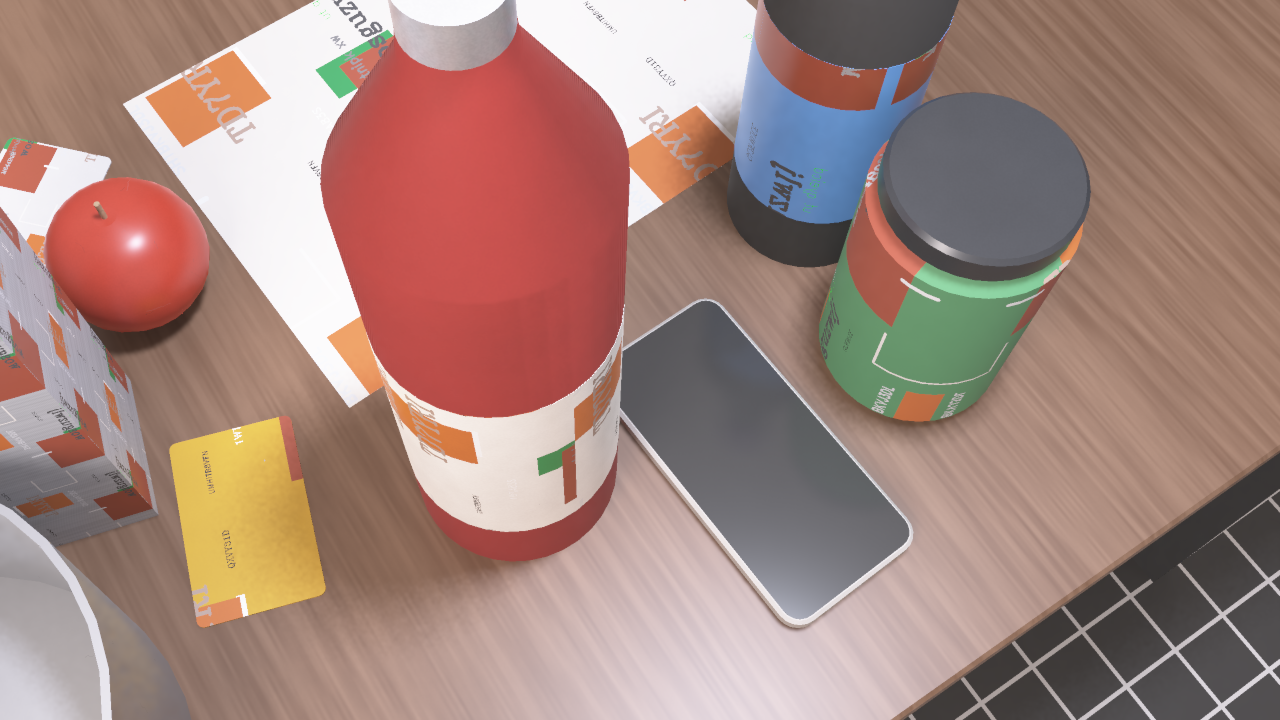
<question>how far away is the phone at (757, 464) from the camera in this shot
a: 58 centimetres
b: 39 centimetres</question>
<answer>a</answer>
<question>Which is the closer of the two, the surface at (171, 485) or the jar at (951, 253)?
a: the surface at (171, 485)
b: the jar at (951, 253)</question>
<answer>b</answer>
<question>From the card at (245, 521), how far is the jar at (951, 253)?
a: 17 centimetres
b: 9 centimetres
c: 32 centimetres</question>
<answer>c</answer>
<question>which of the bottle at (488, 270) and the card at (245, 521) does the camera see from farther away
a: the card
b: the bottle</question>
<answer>a</answer>
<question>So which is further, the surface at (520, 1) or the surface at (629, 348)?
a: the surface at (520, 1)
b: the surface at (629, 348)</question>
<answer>a</answer>
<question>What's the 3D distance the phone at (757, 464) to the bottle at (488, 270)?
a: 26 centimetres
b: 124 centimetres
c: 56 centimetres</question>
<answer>a</answer>
